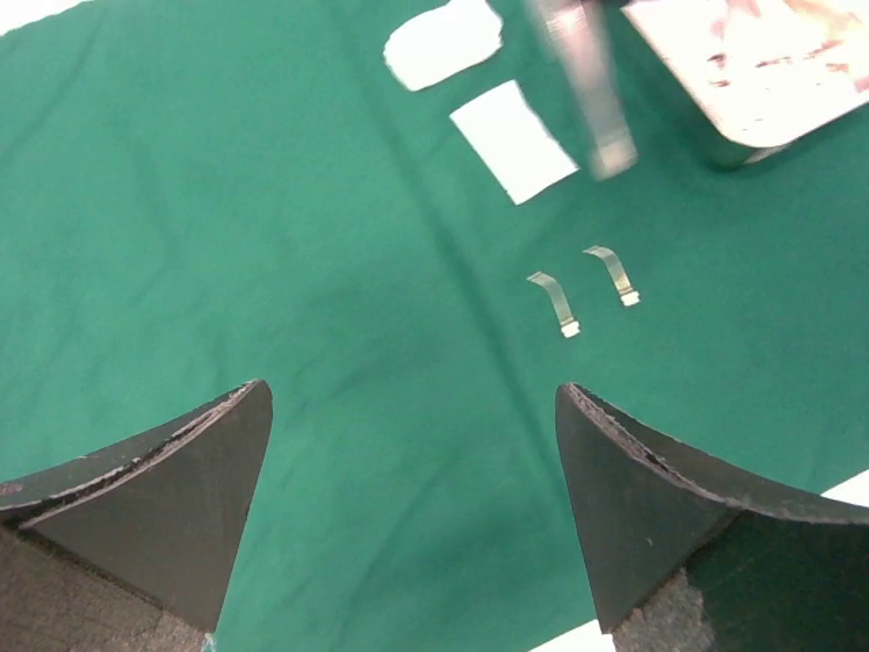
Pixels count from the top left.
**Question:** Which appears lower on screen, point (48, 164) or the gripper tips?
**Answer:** The gripper tips.

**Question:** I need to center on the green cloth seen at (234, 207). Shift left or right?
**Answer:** Left.

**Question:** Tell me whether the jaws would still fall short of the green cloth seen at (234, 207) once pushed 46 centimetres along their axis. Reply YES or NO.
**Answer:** NO.

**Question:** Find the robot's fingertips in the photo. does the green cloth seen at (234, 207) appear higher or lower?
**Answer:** Higher.

